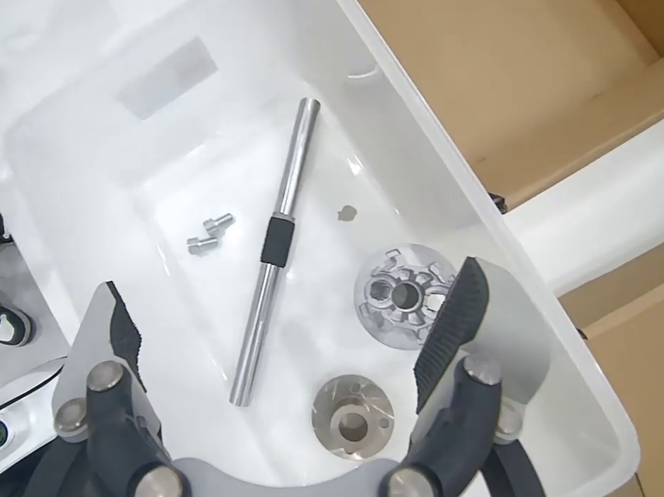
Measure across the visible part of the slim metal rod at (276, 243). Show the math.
True span: about 22.8 cm
Edges: (236, 405), (313, 99)
Span in pixels = sqrt((313 - 236)^2 + (405 - 99)^2) = 316 px
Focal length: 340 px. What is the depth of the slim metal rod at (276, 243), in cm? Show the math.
Depth = focal length * true span / span in pixels = 340 * 22.8 / 316 = 24.5 cm
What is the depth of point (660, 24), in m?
0.21
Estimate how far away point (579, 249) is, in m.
0.23
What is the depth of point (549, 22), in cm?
24.3
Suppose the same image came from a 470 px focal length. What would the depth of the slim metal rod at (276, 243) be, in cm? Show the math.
Depth = focal length * true span / span in pixels = 470 * 22.8 / 316 = 33.9 cm
